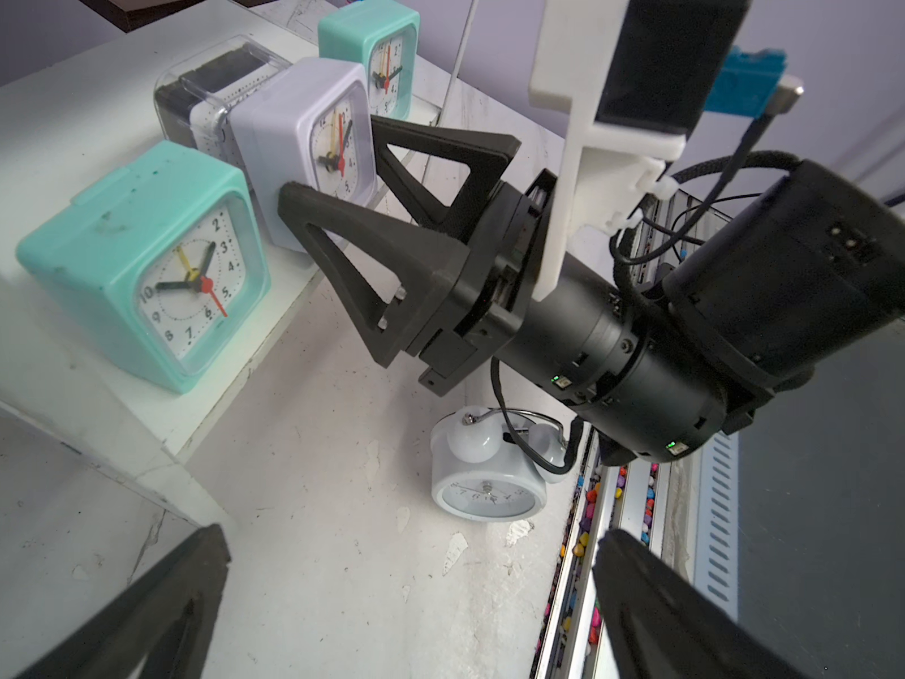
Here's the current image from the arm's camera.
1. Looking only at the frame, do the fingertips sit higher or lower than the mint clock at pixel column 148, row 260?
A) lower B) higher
A
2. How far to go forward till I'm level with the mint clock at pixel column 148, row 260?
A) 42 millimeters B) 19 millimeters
A
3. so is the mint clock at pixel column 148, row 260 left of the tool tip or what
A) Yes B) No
A
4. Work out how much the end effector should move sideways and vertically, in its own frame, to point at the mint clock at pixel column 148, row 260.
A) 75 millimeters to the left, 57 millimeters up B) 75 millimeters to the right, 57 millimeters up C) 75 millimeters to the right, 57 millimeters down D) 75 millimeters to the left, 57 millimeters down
A
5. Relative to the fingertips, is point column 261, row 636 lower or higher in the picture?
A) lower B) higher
A
